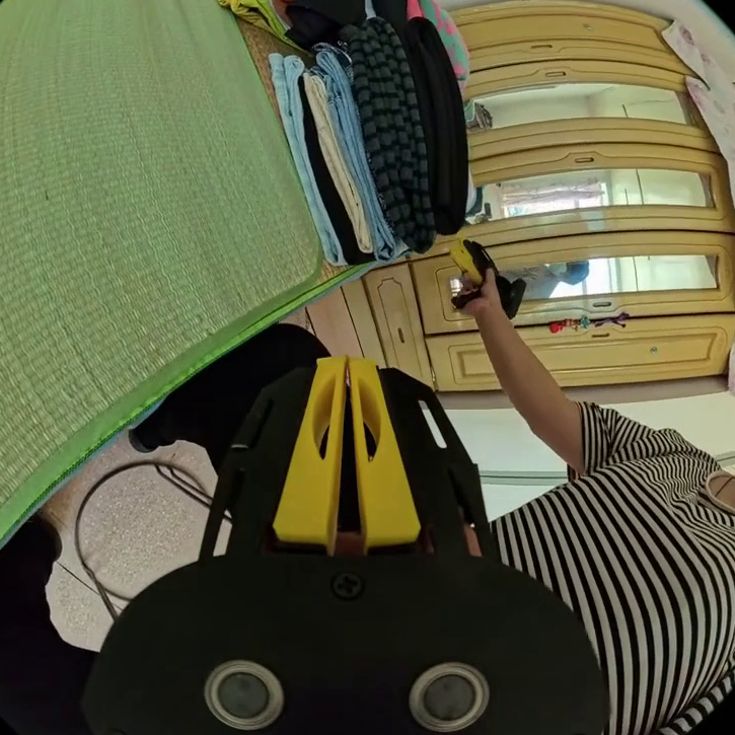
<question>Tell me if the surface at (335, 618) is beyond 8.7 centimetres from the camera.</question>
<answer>no</answer>
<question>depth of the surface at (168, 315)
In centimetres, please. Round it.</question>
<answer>22 centimetres</answer>
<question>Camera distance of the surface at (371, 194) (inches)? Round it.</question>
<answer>17 inches</answer>
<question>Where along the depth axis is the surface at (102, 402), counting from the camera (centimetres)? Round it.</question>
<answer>16 centimetres</answer>
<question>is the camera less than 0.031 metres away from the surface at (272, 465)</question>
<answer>no</answer>
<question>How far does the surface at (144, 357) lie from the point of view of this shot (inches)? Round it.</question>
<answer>8 inches</answer>
